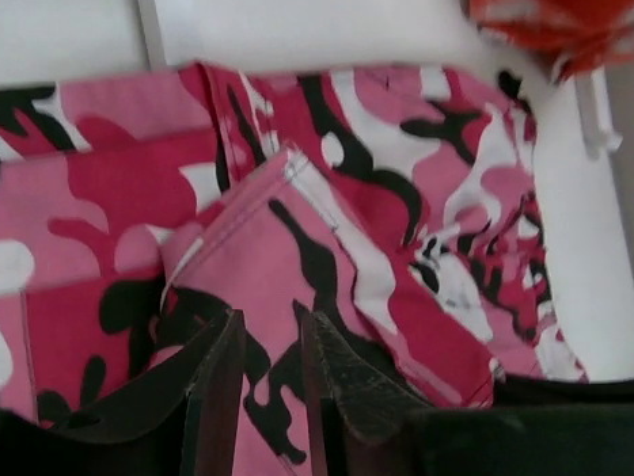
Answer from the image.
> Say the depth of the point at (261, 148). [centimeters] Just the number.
33.5
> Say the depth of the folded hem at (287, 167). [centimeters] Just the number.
31.1
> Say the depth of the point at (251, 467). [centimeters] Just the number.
27.2
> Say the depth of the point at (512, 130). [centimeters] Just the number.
49.4
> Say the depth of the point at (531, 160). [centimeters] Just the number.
54.3
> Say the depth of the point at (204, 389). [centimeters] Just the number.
9.2
